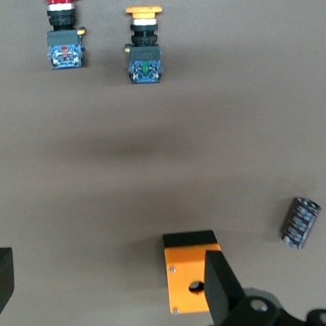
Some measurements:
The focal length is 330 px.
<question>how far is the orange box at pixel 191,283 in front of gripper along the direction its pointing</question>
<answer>about 22.6 centimetres</answer>
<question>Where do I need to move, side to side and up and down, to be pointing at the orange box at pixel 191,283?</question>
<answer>right 8.5 centimetres, then down 14.7 centimetres</answer>
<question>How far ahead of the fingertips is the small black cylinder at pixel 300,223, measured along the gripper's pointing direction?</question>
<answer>about 25.1 centimetres</answer>
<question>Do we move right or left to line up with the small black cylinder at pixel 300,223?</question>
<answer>right</answer>
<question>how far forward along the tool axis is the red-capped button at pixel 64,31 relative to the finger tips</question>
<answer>about 19.8 centimetres</answer>
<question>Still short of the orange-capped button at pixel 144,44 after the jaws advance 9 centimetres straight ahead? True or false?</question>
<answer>true</answer>
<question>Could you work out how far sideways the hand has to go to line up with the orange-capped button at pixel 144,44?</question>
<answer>right 2.4 centimetres</answer>
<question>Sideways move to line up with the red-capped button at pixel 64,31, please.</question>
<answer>left 6.0 centimetres</answer>
